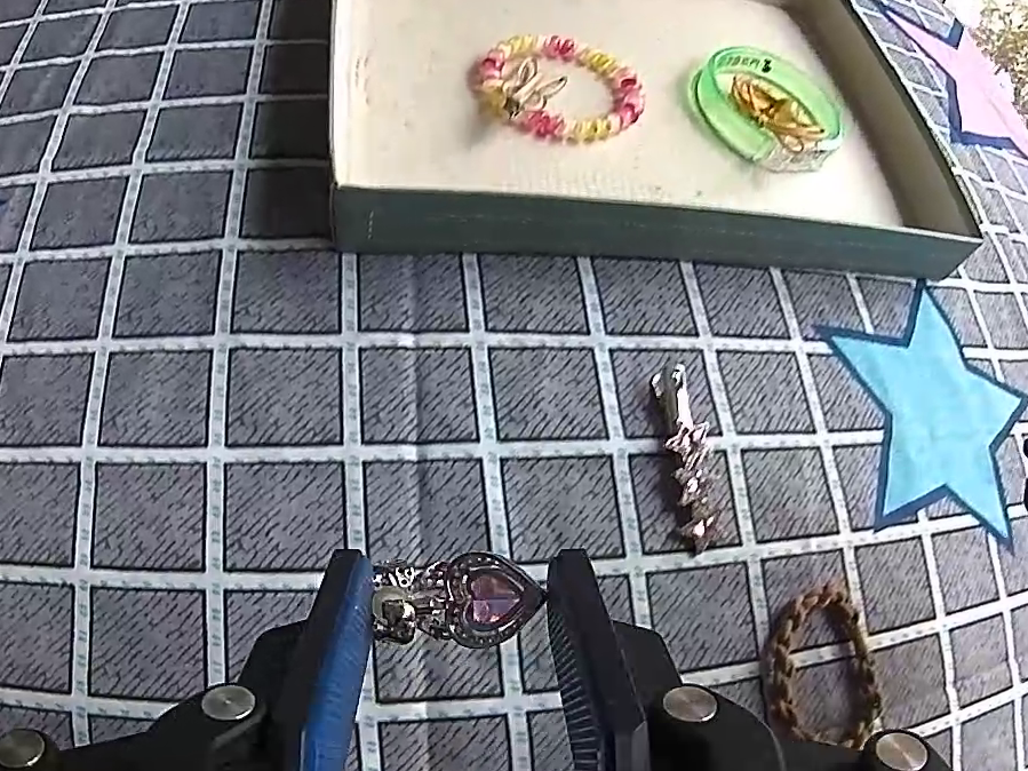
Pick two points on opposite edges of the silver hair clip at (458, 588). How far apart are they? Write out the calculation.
Real size ~ 1.6 cm
Edges: (454, 642), (461, 554)
Size in the image = sqrt((461 - 454)**2 + (642 - 554)**2) = 88 px
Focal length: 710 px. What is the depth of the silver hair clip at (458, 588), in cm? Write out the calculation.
Depth = focal length * real size / size in the image = 710 * 1.6 / 88 = 12.9 cm
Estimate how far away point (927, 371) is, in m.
0.263
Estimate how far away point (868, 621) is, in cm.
21.4
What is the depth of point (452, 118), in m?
0.276
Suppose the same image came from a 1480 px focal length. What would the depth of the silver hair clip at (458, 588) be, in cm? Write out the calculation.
Depth = focal length * real size / size in the image = 1480 * 1.6 / 88 = 26.9 cm
